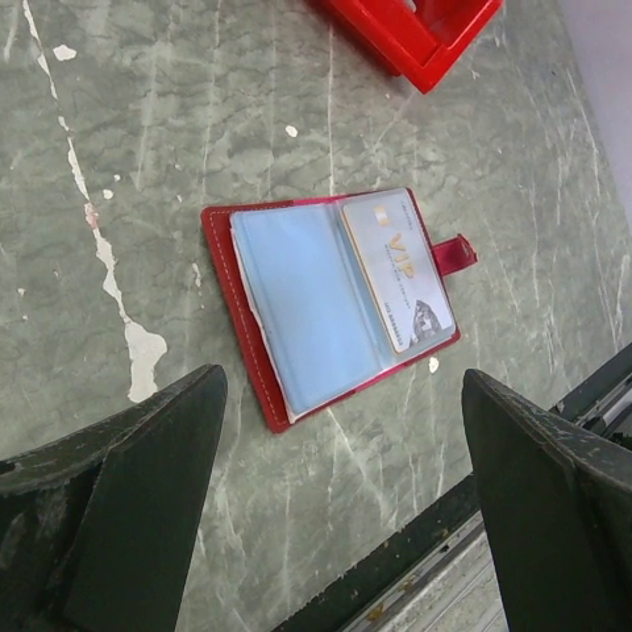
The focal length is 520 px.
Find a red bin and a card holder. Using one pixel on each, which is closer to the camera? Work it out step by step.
Red bin: at (420, 42), depth ≈ 30.4 cm
Card holder: at (315, 341), depth ≈ 24.8 cm
Comparison: 24.8 < 30.4
Closer: card holder
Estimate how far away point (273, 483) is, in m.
0.231
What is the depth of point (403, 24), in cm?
29.6
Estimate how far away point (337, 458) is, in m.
0.257
